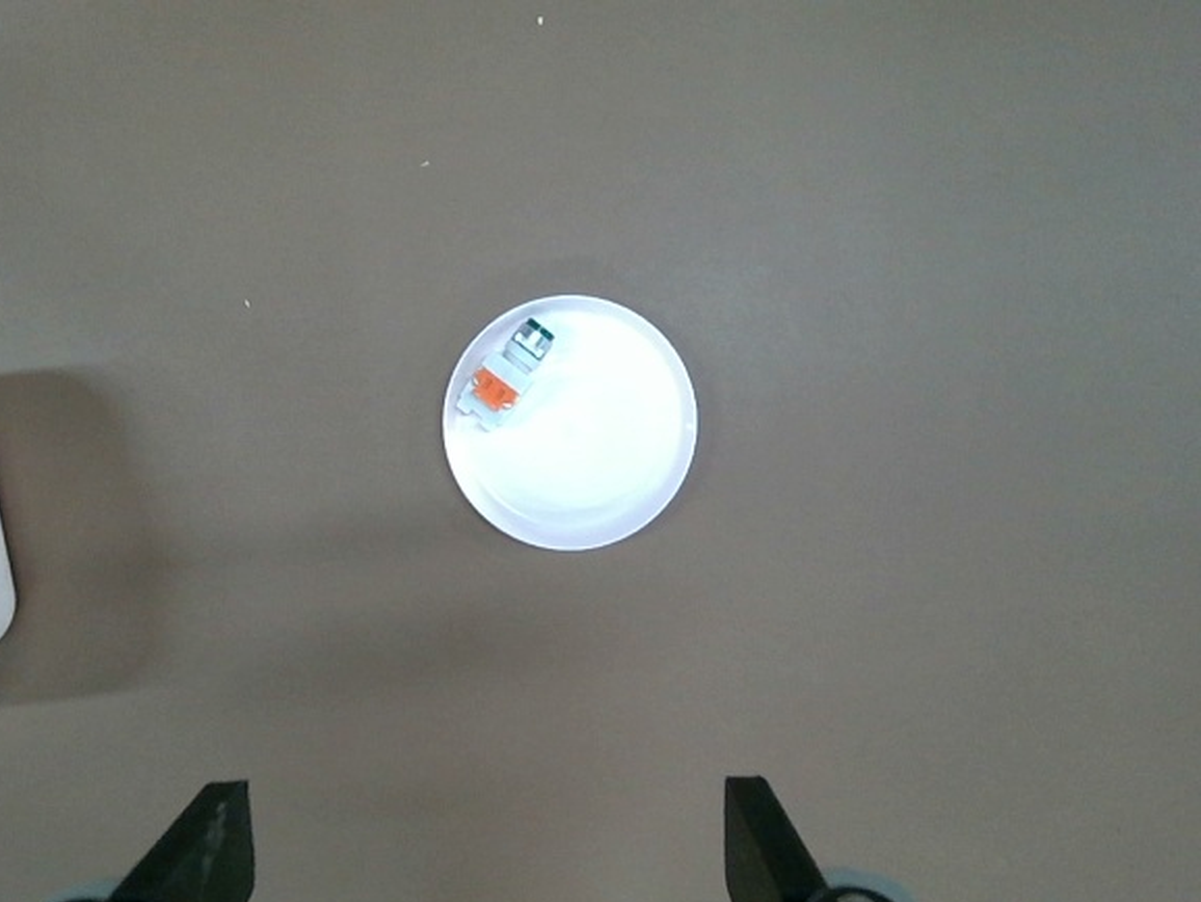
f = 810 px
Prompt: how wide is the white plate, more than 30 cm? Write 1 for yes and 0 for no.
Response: 0

